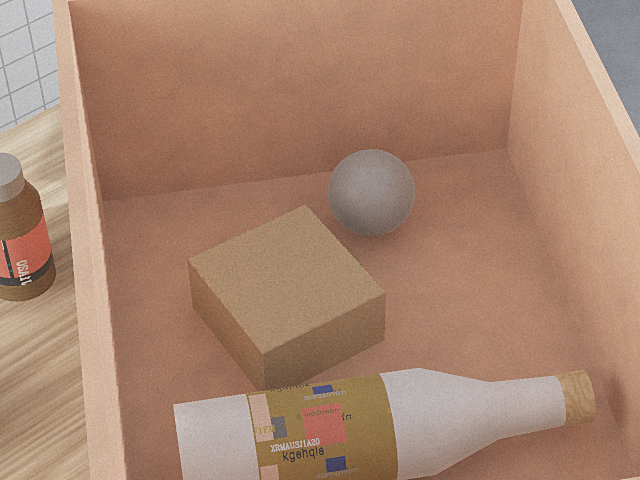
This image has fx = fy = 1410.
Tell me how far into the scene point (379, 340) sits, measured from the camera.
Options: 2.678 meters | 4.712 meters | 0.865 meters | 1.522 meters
0.865 meters
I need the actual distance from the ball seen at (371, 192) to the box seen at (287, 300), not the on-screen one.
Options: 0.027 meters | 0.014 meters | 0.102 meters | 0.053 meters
0.102 meters
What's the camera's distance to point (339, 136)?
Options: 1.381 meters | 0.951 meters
0.951 meters
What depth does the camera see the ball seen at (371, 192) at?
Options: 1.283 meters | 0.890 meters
0.890 meters
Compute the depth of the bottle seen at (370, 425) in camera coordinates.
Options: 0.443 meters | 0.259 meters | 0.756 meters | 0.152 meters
0.756 meters
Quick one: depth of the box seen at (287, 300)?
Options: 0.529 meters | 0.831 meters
0.831 meters
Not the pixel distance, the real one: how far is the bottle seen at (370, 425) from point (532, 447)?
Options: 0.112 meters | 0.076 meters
0.112 meters
